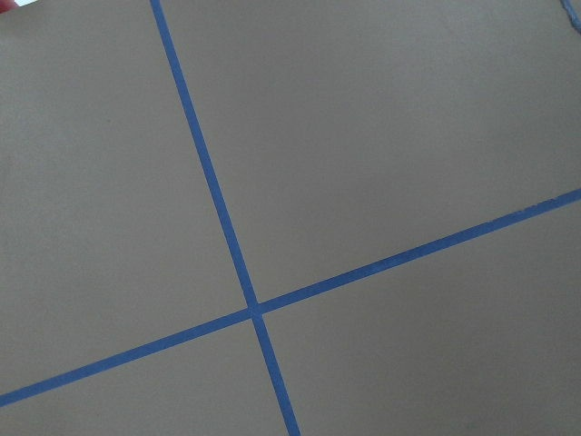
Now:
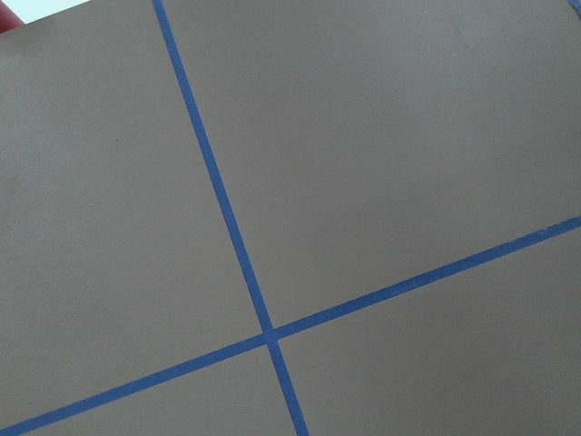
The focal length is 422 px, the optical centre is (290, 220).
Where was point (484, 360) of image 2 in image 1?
[461, 335]
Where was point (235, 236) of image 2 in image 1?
[223, 214]
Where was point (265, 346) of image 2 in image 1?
[250, 320]
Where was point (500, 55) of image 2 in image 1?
[484, 41]
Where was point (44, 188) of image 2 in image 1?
[38, 166]
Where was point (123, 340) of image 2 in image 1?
[113, 313]
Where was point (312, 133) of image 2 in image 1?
[299, 116]
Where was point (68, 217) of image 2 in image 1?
[61, 194]
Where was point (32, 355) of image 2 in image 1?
[25, 327]
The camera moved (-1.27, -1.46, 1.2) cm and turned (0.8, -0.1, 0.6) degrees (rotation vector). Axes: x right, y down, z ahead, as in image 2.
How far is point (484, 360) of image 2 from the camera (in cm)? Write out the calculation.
Match in image 1: (461, 335)
Lens distortion: small
Without the rotation = (461, 335) rotated by (-0.8, 0.1, -0.6) degrees = (464, 340)
Disparity in x = 464 - 484 = -20 px
Pixels from centre = 464 - 290 = 174 px
Depth = (focal length * move right - pixels from centre * move ahead) / disparity = (422 * (-1.27) - 174 * 1.2) / (-20) = (-535.94 - 208.8) / (-20) = -744.74 / (-20) = 37.2 cm
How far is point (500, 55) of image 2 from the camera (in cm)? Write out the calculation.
Match in image 1: (484, 41)
Lens distortion: small
Without the rotation = (484, 41) rotated by (-0.8, 0.1, -0.6) degrees = (482, 46)
Disparity in x = 482 - 500 = -18 px
Pixels from centre = 482 - 290 = 192 px
Depth = (focal length * move right - pixels from centre * move ahead) / disparity = (422 * (-1.27) - 192 * 1.2) / (-18) = (-535.94 - 230.4) / (-18) = -766.34 / (-18) = 42.6 cm
